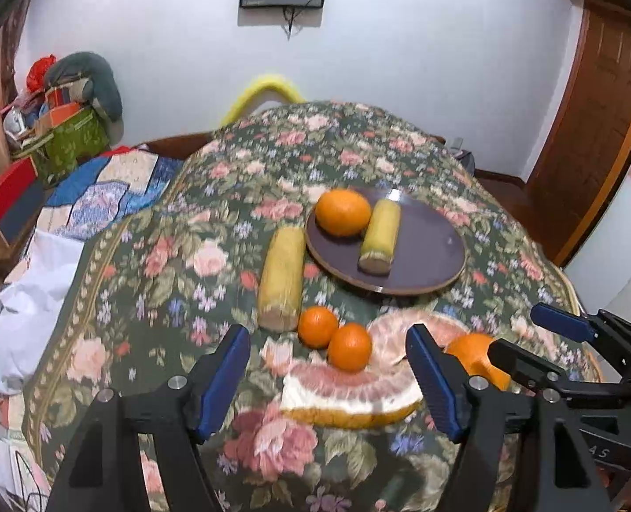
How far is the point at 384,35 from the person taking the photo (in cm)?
104.3

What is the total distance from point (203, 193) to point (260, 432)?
0.40m

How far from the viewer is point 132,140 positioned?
4.075 feet

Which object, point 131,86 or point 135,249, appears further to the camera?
point 131,86

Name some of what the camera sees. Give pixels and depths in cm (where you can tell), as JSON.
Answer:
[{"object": "dark purple plate", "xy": [421, 283], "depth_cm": 25.9}, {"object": "corn cob", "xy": [379, 235], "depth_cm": 27.5}, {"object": "large orange", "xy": [474, 355], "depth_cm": 15.5}, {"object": "quilt-covered bed", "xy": [108, 181], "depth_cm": 64.9}, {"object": "wooden door", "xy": [601, 120]}]

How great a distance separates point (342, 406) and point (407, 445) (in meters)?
0.06

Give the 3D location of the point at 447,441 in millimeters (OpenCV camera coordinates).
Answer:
(98, 141, 151)

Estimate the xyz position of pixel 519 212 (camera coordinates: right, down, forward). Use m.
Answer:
(1.504, -0.329, 1.575)

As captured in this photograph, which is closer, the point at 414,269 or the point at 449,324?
the point at 449,324

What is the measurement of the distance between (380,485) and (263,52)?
1.54 meters

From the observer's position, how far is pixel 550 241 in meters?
1.40

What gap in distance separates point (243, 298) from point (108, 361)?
0.510ft

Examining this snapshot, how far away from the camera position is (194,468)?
4.2cm

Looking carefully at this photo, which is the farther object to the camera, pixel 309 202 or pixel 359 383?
pixel 309 202

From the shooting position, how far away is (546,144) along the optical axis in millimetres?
1444

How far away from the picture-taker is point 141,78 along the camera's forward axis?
3.261ft

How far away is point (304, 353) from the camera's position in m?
0.21

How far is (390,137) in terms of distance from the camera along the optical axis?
0.58 m
